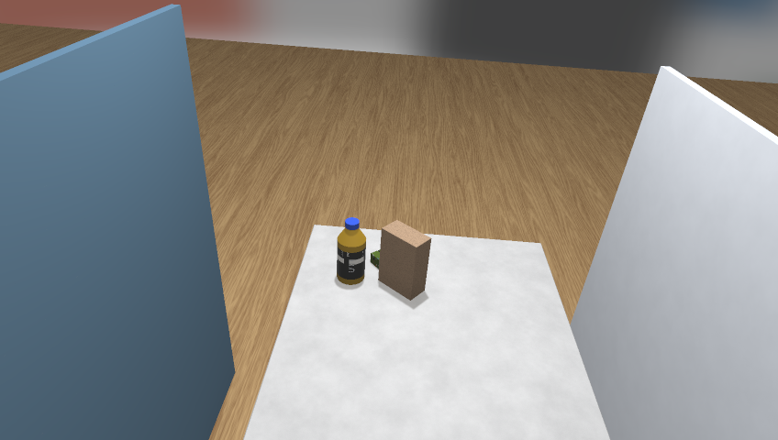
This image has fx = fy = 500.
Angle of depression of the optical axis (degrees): 32°
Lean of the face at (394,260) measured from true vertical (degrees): 0°
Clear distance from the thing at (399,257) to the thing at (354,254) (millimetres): 32 mm
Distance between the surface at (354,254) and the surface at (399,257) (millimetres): 98 mm
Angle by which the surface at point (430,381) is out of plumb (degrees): 90°
